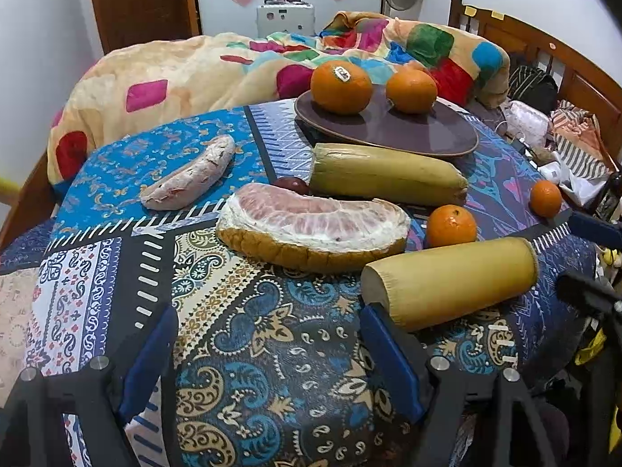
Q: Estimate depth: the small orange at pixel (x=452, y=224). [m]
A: 0.13
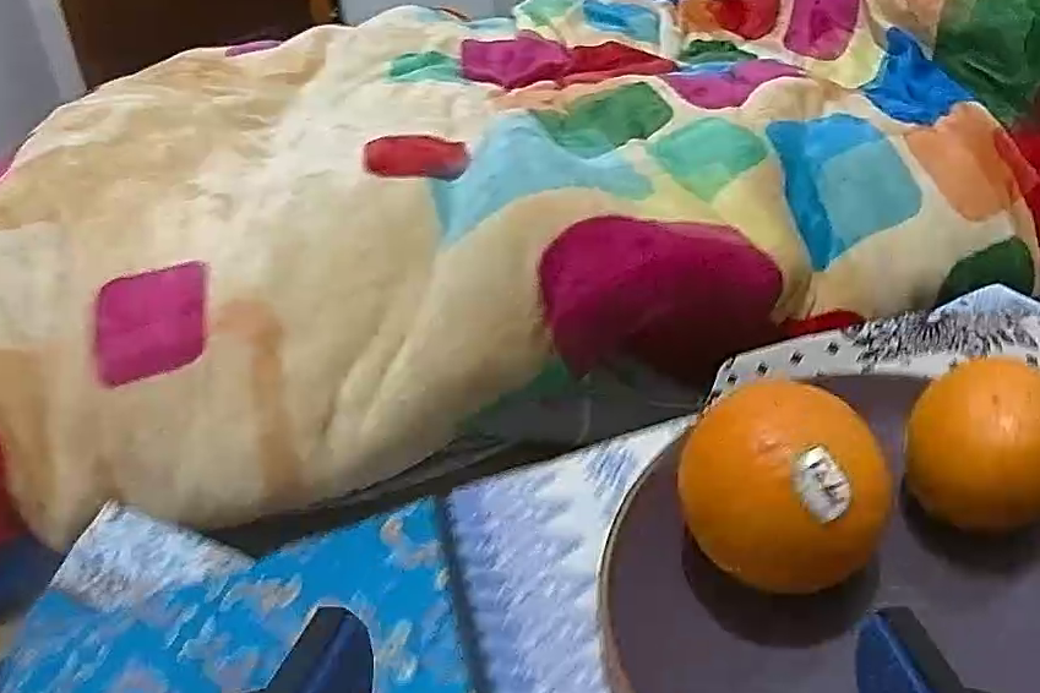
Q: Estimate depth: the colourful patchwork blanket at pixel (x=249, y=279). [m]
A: 0.44
